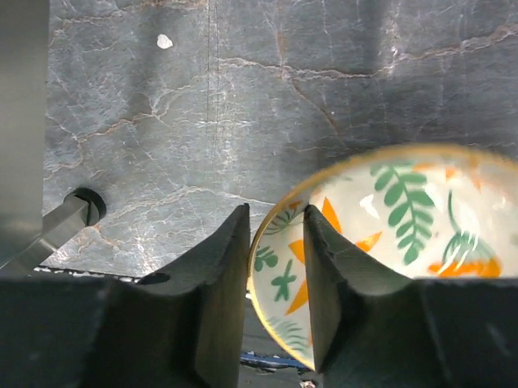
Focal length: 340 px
<question>Is the floral bowl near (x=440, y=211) left or right of the gripper, and by how much?</question>
<answer>I'd say 7.2 centimeters right.</answer>
